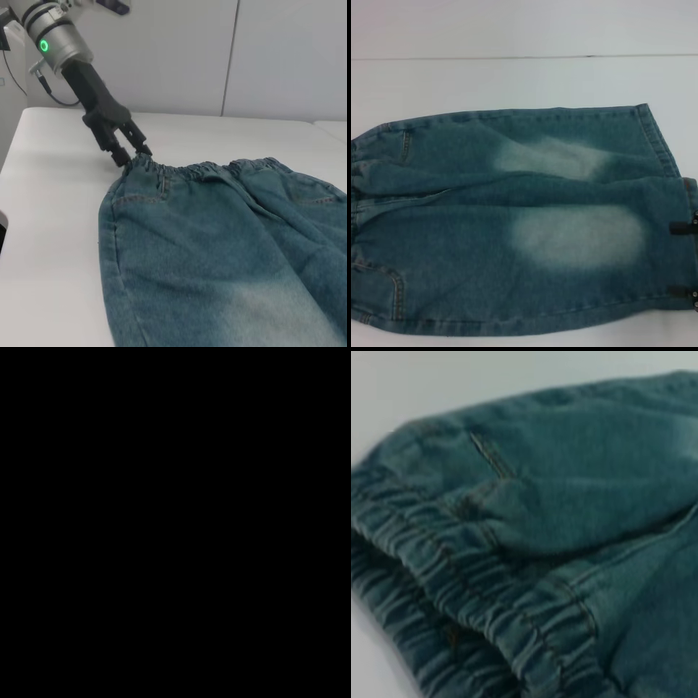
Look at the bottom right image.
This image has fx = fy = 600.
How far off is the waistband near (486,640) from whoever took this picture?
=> approximately 24.5 cm
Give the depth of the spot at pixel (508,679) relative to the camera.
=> approximately 23.4 cm
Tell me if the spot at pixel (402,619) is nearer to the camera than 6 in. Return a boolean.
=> false
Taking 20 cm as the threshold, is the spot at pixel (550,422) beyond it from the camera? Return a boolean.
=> true
